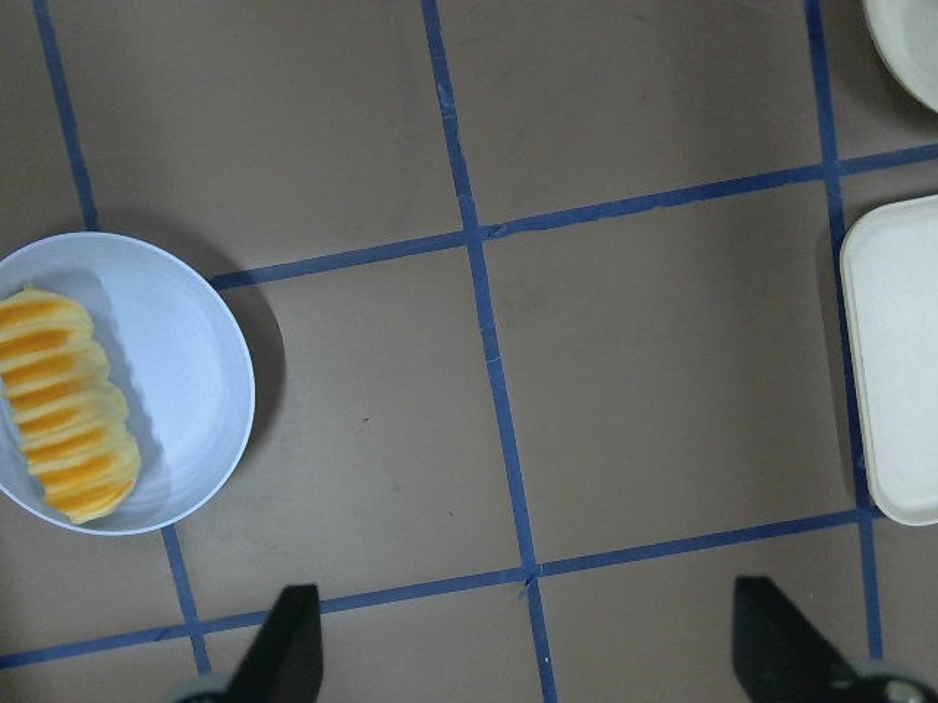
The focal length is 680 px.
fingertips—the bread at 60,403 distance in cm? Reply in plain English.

Measured at the fingertips, my distance to the bread at 60,403 is 37.6 centimeters.

